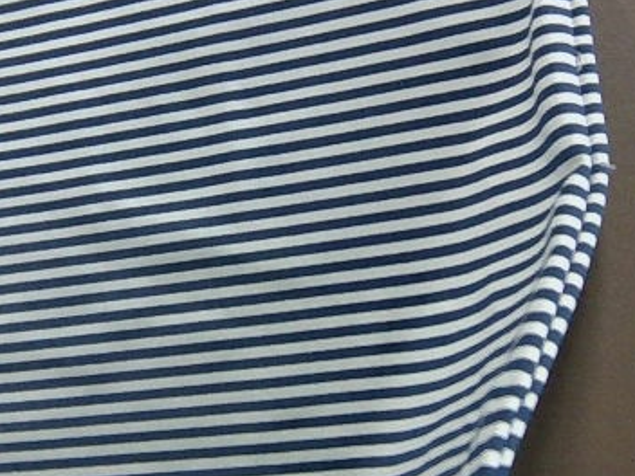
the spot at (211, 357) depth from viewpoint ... 25.0 centimetres.
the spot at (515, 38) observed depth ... 23.5 centimetres.
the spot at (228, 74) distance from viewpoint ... 25.8 centimetres.
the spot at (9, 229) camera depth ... 27.2 centimetres.
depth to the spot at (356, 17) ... 24.9 centimetres.
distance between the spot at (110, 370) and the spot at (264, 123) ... 8.8 centimetres.
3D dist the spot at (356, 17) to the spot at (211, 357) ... 11.0 centimetres.
